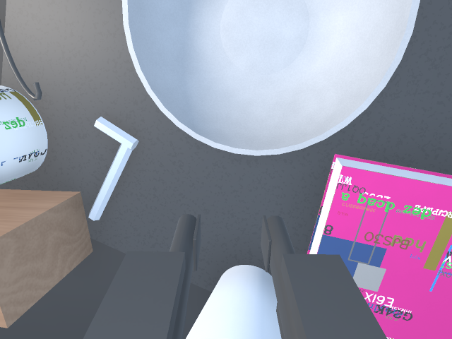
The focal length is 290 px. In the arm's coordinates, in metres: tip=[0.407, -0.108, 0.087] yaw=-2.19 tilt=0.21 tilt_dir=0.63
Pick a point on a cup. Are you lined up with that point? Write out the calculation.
Cup: at (239, 307)
Going straight down, the gripper lands at: (252, 170)
Gap right in the picture: about 0.001 m
Gap up in the picture: about -0.073 m
Picture right, in the arm's axes = (cos(yaw), sin(yaw)) = (cos(-2.19), sin(-2.19)) = (-0.580, -0.814)
Picture up, in the arm's axes = (-sin(yaw), cos(yaw)) = (0.814, -0.580)
Move = gap right * picture right + gap up * picture up = 0.001 * (-0.580, -0.814) + (-0.073) * (0.814, -0.580) = (-0.060, 0.042) m
New position = tip + move = (0.407, -0.108) + (-0.060, 0.042) = (0.347, -0.066) m
Distance to move = sqrt((-0.060)^2 + 0.042^2) = 0.073 m
Lined up (within 0.02 m)? 0.073 >= 0.02, so no
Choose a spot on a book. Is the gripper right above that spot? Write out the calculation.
Book: at (392, 242)
Going straight down, the gripper lands at: (252, 170)
Gap right in the picture: about 0.089 m
Gap up in the picture: about -0.029 m
Picture right, in the arm's axes = (cos(yaw), sin(yaw)) = (cos(-2.19), sin(-2.19)) = (-0.580, -0.814)
Picture up, in the arm's axes = (-sin(yaw), cos(yaw)) = (0.814, -0.580)
Move = gap right * picture right + gap up * picture up = 0.089 * (-0.580, -0.814) + (-0.029) * (0.814, -0.580) = (-0.075, -0.056) m
New position = tip + move = (0.407, -0.108) + (-0.075, -0.056) = (0.332, -0.164) m
Distance to move = sqrt((-0.075)^2 + (-0.056)^2) = 0.094 m
Lined up (within 0.02 m)? 0.094 >= 0.02, so no
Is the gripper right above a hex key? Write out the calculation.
Hex key: at (115, 166)
Going straight down, the gripper lands at: (252, 170)
Gap right in the picture: about -0.104 m
Gap up in the picture: about -0.002 m
Picture right, in the arm's axes = (cos(yaw), sin(yaw)) = (cos(-2.19), sin(-2.19)) = (-0.580, -0.814)
Picture up, in the arm's axes = (-sin(yaw), cos(yaw)) = (0.814, -0.580)
Move = gap right * picture right + gap up * picture up = -0.104 * (-0.580, -0.814) + (-0.002) * (0.814, -0.580) = (0.059, 0.086) m
New position = tip + move = (0.407, -0.108) + (0.059, 0.086) = (0.466, -0.022) m
Distance to move = sqrt(0.059^2 + 0.086^2) = 0.104 m
Lined up (within 0.02 m)? 0.104 >= 0.02, so no
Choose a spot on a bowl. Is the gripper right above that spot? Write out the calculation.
Bowl: at (265, 65)
Going straight down, the gripper lands at: (252, 170)
Gap right in the picture: about 0.006 m
Gap up in the picture: about 0.071 m
Picture right, in the arm's axes = (cos(yaw), sin(yaw)) = (cos(-2.19), sin(-2.19)) = (-0.580, -0.814)
Picture up, in the arm's axes = (-sin(yaw), cos(yaw)) = (0.814, -0.580)
Move = gap right * picture right + gap up * picture up = 0.006 * (-0.580, -0.814) + 0.071 * (0.814, -0.580) = (0.054, -0.046) m
New position = tip + move = (0.407, -0.108) + (0.054, -0.046) = (0.461, -0.154) m
Distance to move = sqrt(0.054^2 + (-0.046)^2) = 0.071 m
Lined up (within 0.02 m)? 0.071 >= 0.02, so no
